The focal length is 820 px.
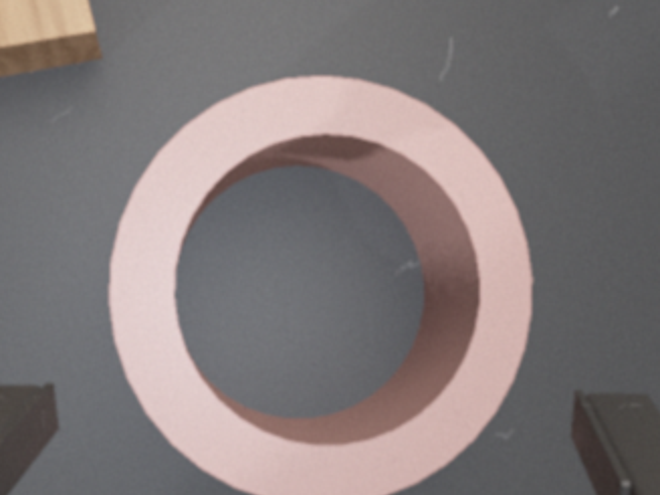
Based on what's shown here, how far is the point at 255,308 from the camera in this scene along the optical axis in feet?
0.797

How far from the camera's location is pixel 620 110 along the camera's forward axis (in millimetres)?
270

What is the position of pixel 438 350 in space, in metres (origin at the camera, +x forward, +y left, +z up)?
(0.226, -0.031, -0.029)

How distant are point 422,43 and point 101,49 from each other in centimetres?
9.7

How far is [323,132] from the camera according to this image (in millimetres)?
201

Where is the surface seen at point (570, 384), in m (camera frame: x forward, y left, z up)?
(0.260, -0.078, -0.045)

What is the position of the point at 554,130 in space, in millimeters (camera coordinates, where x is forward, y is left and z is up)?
(265, -74, 39)

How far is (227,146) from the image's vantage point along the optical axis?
19.6cm

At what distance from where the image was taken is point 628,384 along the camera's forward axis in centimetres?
26.4

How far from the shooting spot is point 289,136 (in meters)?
0.199

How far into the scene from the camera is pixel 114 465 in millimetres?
233

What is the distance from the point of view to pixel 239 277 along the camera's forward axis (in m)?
0.243

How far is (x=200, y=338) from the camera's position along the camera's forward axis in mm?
239
